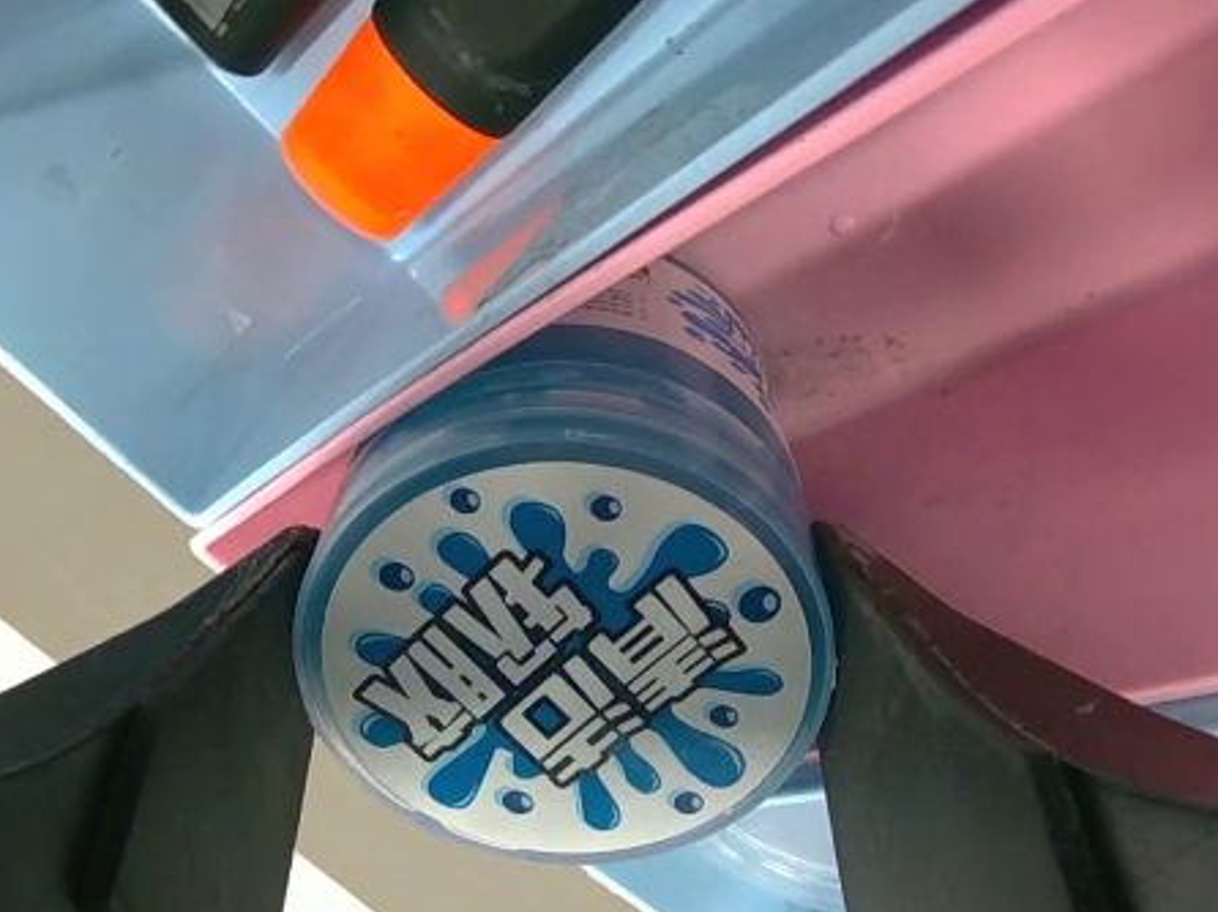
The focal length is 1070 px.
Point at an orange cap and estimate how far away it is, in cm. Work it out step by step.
Position in the image: (375, 148)
Endpoints: (318, 85), (436, 199)
Apparent span = √((436 − 318)² + (199 − 85)²) = 164 px
Real span ≈ 2.5 cm
Depth = focal length × real span / apparent span = 1070 × 2.5 / 164 = 16.3 cm
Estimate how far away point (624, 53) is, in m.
0.15
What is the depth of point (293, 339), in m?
0.18
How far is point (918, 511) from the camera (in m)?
0.16
